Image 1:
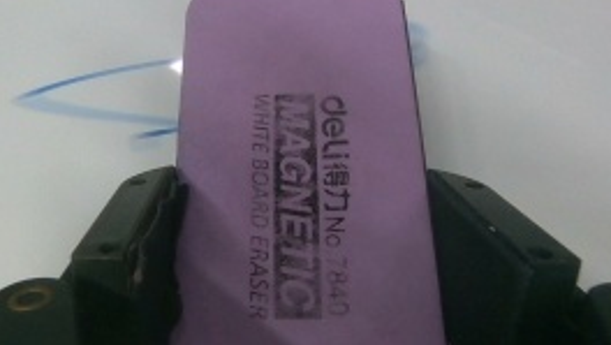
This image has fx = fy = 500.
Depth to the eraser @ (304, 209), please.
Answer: 8.7 cm
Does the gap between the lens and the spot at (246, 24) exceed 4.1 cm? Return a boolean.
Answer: true
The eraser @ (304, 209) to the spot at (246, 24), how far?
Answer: 3.9 cm
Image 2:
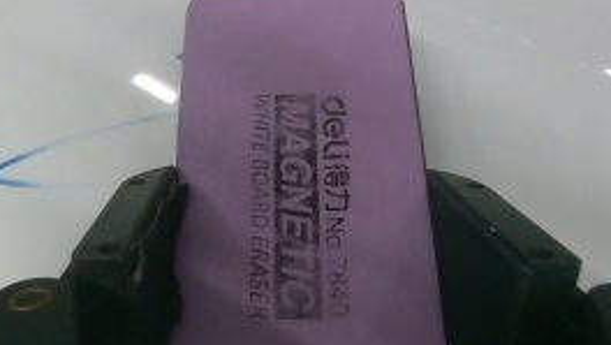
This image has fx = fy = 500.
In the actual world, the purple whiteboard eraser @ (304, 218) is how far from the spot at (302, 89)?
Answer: 2.4 cm
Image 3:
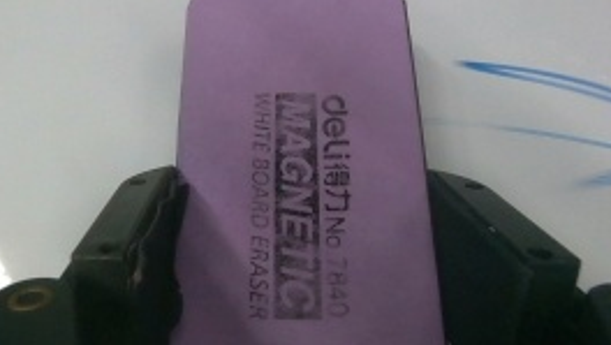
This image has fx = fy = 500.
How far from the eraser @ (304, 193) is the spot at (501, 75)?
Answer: 8.3 cm
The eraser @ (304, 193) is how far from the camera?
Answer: 8.8 cm
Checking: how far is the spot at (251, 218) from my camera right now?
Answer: 8.6 cm
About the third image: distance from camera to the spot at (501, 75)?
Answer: 14.4 cm
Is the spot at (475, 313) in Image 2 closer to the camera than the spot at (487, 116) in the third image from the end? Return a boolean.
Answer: true
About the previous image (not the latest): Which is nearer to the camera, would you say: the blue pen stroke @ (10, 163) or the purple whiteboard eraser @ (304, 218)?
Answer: the purple whiteboard eraser
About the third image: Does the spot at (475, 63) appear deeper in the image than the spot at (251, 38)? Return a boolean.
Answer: true
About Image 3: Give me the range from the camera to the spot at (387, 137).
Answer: 9.2 cm
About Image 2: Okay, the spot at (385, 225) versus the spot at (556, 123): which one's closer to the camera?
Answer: the spot at (385, 225)
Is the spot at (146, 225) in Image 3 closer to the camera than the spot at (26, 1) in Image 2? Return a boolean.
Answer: true
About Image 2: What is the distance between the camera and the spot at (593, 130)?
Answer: 13.8 cm
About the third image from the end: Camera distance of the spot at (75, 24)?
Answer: 15.2 cm
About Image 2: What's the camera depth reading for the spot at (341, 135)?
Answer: 9.1 cm
